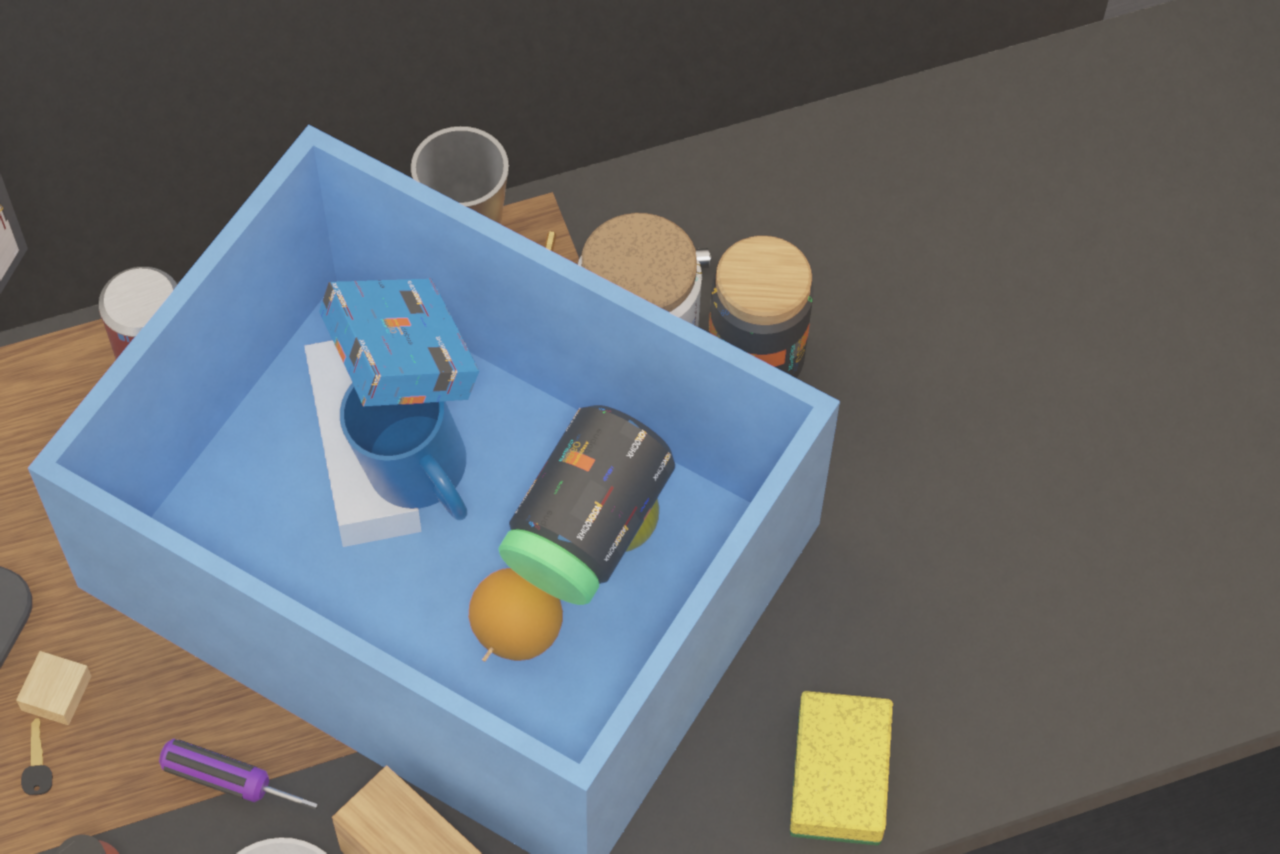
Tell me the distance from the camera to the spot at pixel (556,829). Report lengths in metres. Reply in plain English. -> The camera sees the spot at pixel (556,829) at a depth of 1.54 m.
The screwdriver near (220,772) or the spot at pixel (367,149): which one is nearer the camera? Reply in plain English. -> In the comparison between the screwdriver near (220,772) and the spot at pixel (367,149), the closer to the camera is the screwdriver near (220,772).
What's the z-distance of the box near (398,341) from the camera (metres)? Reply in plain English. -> The box near (398,341) appears at a camera distance of 1.60 m.
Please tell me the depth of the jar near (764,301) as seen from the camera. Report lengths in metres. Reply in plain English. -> Looking through the camera, the jar near (764,301) is about 1.69 m away.
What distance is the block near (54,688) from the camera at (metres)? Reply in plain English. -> In this image, the depth of the block near (54,688) is roughly 1.65 m.
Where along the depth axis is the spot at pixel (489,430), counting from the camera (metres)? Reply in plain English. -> The depth of the spot at pixel (489,430) is 1.76 m.
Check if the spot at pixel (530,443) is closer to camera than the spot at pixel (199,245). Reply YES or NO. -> YES
